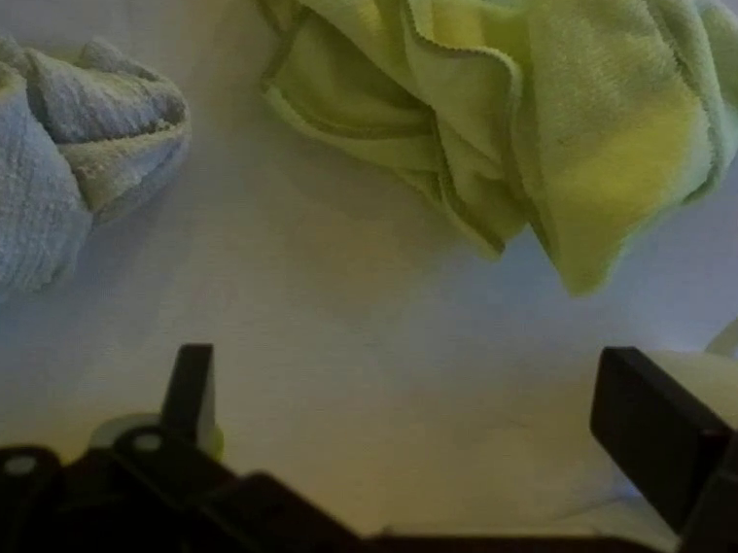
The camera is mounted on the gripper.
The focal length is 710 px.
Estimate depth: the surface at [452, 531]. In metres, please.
0.366 m
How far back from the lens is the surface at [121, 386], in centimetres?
31.0 cm
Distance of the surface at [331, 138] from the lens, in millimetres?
308 mm
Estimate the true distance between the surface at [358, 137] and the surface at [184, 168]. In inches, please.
3.0 in
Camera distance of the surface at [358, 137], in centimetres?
30.8 cm
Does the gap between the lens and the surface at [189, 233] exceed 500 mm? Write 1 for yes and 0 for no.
0
